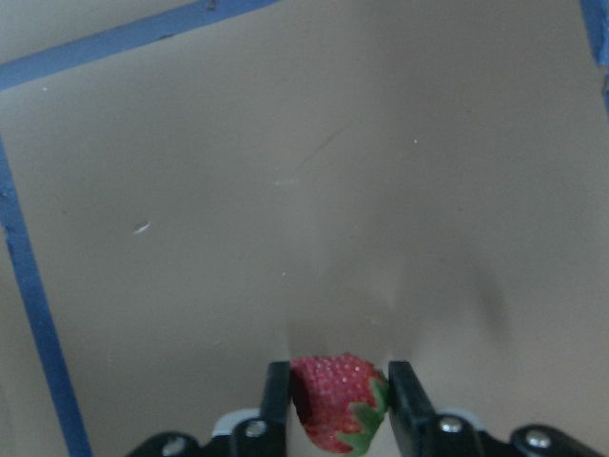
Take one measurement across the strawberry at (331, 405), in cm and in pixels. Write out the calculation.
Physical size: about 3.0 cm
Edges: (295, 405), (386, 405)
Size in pixels = 386 - 295 = 91 px
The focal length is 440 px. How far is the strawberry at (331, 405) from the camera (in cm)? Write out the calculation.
Depth = focal length * physical size / size in pixels = 440 * 3.0 / 91 = 14.5 cm
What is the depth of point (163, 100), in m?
0.17
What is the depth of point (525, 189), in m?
0.17
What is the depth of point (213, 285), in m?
0.17
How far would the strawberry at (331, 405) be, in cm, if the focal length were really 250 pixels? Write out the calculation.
Depth = focal length * physical size / size in pixels = 250 * 3.0 / 91 = 8.2 cm
